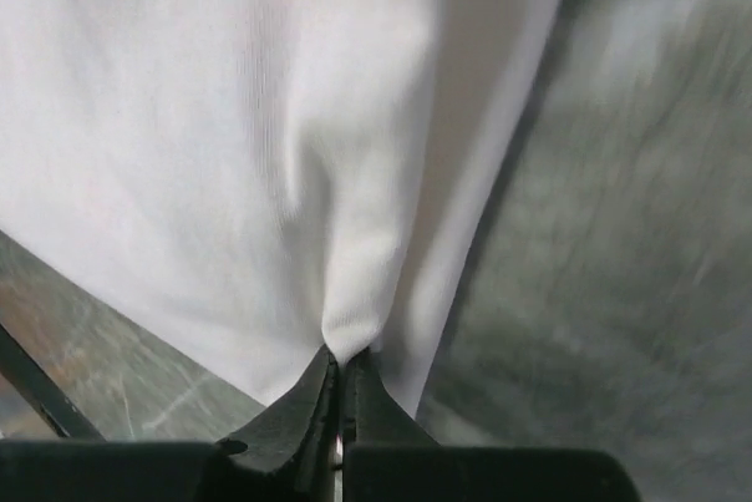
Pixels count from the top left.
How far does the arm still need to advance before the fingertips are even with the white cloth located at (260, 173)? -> ~2.6 cm
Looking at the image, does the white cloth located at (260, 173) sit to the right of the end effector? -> no
